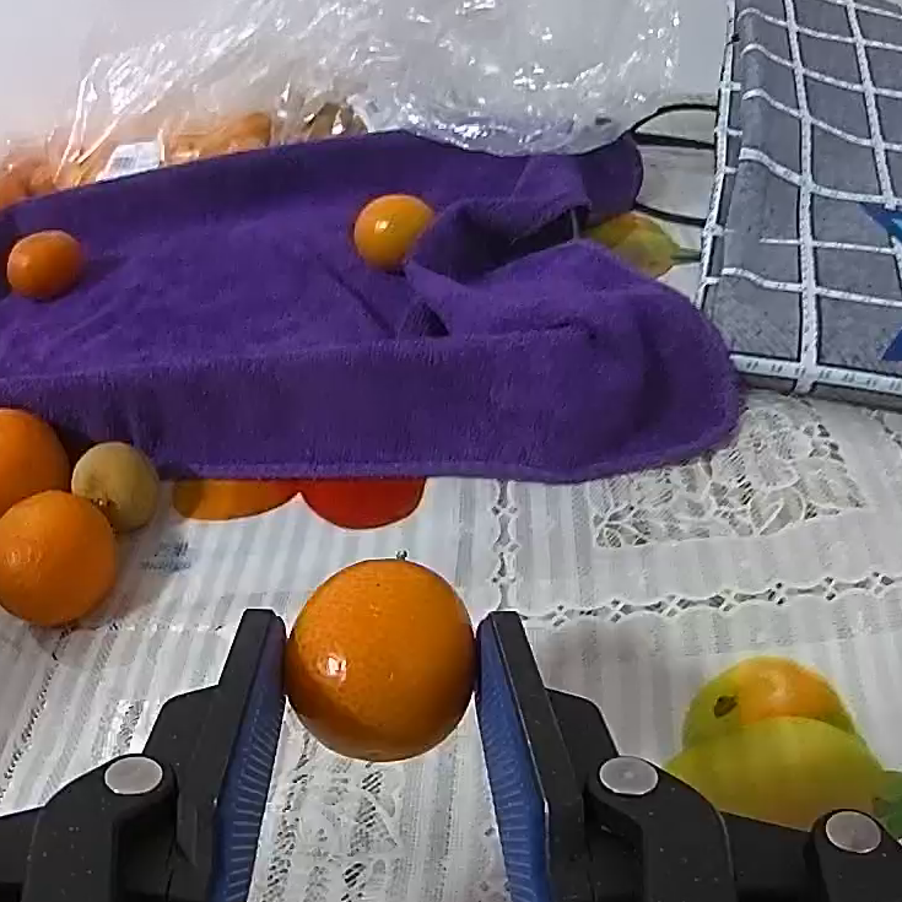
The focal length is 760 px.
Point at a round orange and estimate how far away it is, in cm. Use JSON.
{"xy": [382, 643], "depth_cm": 10.8}
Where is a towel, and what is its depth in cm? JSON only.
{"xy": [226, 333], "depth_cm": 30.0}
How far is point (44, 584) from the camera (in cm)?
18.8
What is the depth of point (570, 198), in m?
0.268
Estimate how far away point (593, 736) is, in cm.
8.5
